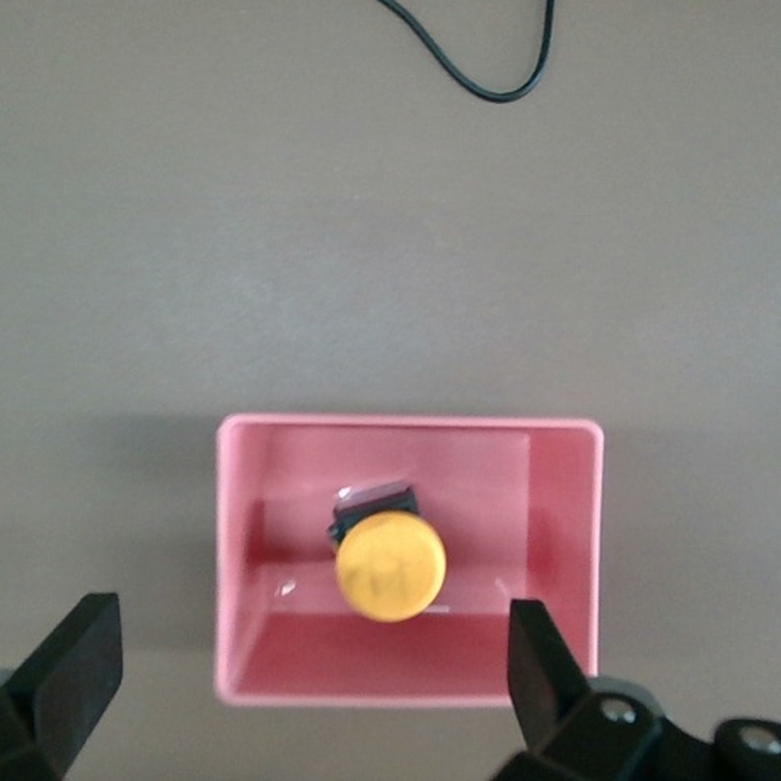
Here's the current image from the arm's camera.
In camera coordinates, the pink bin has a depth of 0.317 m.
The yellow button is approximately 0.039 m in width.
